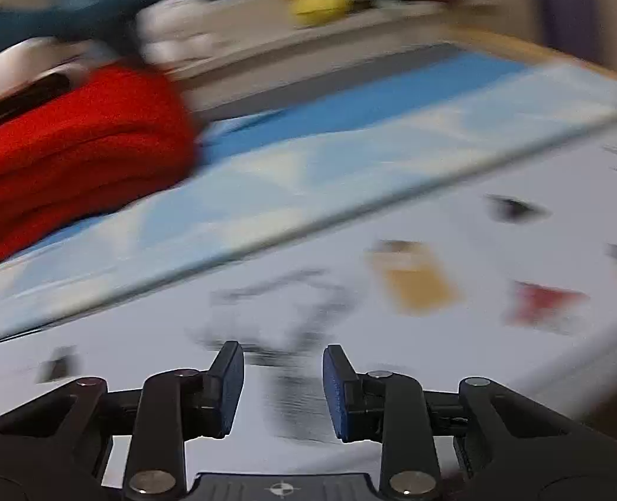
What is the distance between the camera and pixel <166, 78>? 913 mm.
Quick sanity check: pixel <298, 91> more than 2000 mm out from the camera? True or false? False.
Distance of pixel <35, 322> from the lens? 560 mm.
